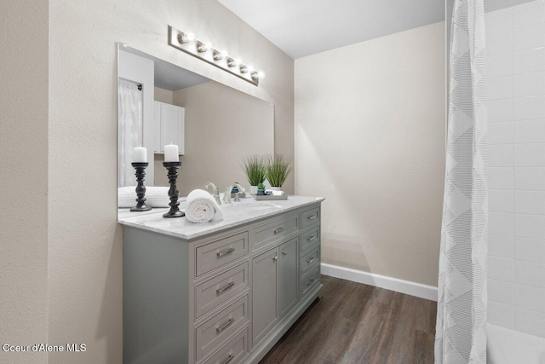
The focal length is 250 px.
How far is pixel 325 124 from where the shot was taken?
2.86 m

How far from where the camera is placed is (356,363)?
61.2 inches

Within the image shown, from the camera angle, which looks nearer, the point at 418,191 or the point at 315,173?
the point at 418,191

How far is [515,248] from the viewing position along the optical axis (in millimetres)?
1568

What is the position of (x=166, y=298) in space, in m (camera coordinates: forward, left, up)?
(1.19, 0.50, -0.55)

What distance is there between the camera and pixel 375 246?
8.56ft

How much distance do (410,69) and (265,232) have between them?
6.82 ft

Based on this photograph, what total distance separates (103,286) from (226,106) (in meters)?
1.50

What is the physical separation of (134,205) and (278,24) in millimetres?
2006

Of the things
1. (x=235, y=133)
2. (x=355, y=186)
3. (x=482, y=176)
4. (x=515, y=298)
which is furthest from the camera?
(x=355, y=186)

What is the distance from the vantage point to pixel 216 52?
77.9 inches

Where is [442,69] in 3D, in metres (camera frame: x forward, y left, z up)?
(2.25, -1.50, 0.99)

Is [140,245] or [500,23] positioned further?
[500,23]

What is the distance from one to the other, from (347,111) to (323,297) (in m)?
1.89

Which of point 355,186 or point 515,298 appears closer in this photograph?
point 515,298

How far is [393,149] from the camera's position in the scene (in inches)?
98.3

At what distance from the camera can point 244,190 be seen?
91.4 inches

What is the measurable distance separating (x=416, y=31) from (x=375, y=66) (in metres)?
0.43

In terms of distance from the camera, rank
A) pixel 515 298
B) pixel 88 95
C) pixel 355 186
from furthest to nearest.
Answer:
1. pixel 355 186
2. pixel 515 298
3. pixel 88 95

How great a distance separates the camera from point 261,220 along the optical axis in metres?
1.57

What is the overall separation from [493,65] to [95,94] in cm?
236

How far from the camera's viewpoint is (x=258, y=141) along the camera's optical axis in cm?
250

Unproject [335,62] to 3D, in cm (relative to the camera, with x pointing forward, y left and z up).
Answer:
(278, -69, 130)
